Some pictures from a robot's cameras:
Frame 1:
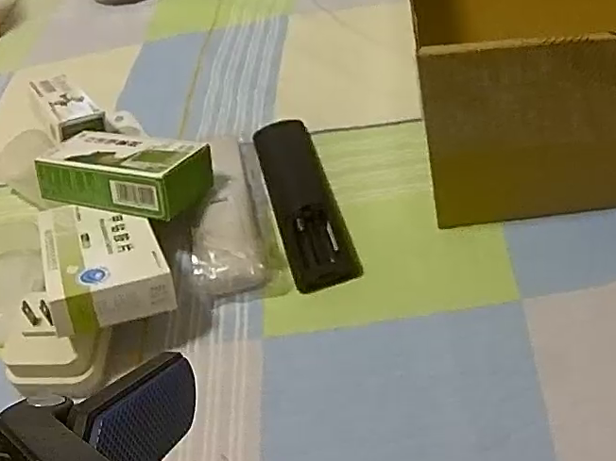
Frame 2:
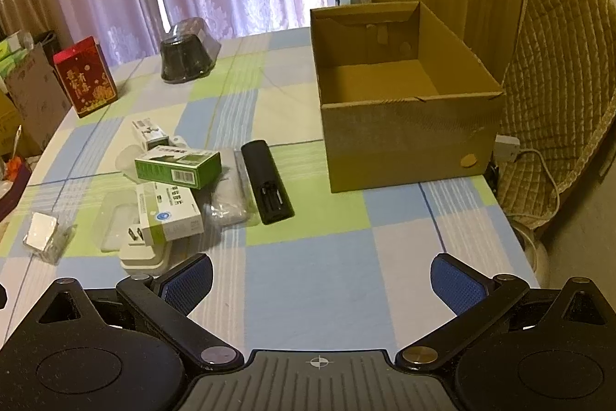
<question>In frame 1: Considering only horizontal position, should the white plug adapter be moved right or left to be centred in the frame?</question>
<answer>Right.</answer>
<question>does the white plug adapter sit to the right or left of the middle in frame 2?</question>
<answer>Left.</answer>
